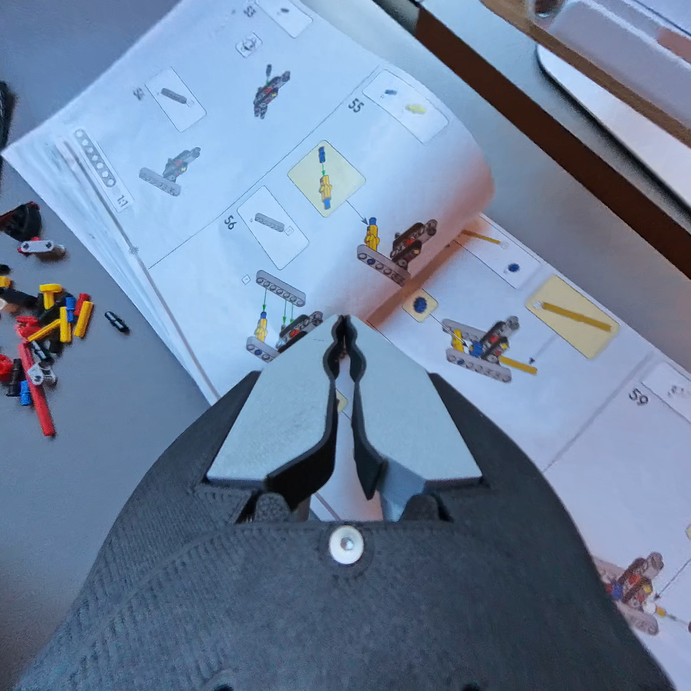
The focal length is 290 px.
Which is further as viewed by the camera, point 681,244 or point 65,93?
point 65,93

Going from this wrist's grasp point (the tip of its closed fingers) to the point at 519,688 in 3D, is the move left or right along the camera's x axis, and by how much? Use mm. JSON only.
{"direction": "right", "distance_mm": 22}

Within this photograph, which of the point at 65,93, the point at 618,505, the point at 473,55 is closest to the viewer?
the point at 618,505

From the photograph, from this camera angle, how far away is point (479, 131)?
18.5 centimetres

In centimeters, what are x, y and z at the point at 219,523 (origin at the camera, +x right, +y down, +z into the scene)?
(-2.4, 3.4, 5.6)

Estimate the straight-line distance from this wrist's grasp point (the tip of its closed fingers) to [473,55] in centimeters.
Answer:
20.2

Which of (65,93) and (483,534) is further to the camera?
(65,93)

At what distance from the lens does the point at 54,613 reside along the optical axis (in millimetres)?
168

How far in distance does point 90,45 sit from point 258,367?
0.284 metres

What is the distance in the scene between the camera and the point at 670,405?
15.2 cm

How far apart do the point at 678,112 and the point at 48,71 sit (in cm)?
38.3

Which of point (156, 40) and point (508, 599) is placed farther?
point (156, 40)

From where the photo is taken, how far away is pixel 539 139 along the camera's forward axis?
0.183 metres

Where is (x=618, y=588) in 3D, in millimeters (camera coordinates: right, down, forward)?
(135, 121, 144)

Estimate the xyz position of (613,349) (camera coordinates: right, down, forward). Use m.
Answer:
(0.145, 0.002, 0.157)

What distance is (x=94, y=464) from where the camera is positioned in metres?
0.178

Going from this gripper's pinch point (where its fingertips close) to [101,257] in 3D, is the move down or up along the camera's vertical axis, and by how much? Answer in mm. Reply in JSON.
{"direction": "up", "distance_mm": 45}

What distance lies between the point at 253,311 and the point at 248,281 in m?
0.018

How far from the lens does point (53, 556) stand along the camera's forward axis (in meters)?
0.172

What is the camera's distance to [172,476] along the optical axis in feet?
0.210

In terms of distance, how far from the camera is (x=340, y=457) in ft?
0.533

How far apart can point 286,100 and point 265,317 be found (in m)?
0.133

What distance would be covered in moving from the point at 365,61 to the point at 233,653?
0.244 meters

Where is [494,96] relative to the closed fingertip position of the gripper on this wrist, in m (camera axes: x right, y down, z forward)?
(0.097, -0.148, 0.036)

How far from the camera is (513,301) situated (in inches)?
6.49

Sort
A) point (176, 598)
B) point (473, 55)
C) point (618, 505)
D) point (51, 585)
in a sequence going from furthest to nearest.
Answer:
point (473, 55)
point (51, 585)
point (618, 505)
point (176, 598)

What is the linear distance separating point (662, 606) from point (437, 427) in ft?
0.591
